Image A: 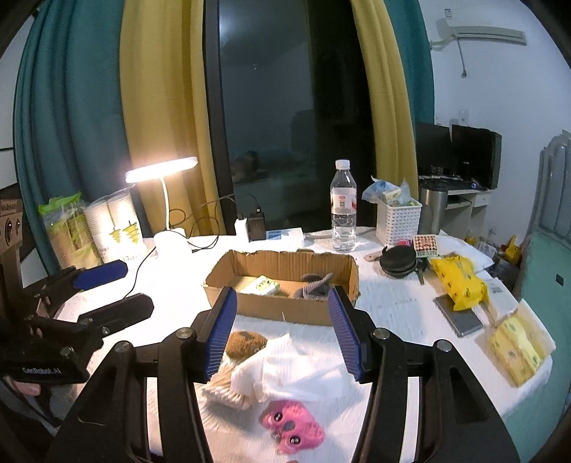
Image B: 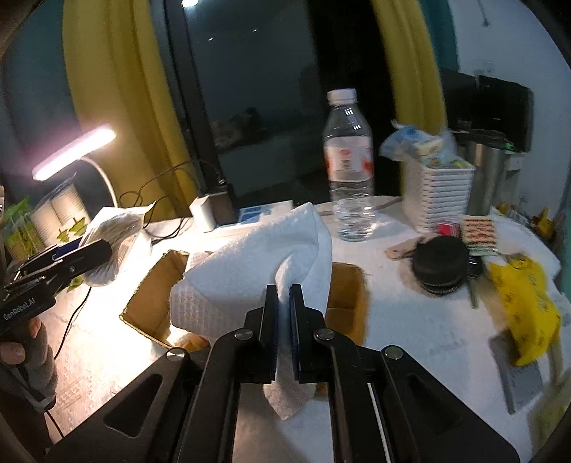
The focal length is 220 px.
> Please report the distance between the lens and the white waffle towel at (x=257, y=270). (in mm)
127
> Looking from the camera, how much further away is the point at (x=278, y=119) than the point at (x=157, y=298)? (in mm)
516
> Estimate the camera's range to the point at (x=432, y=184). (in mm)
265
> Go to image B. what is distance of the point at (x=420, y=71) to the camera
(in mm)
551
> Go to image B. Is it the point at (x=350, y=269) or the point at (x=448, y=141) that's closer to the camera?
point at (x=350, y=269)
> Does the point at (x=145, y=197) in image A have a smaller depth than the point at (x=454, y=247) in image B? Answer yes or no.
no
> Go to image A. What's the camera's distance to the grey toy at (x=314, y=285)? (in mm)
390
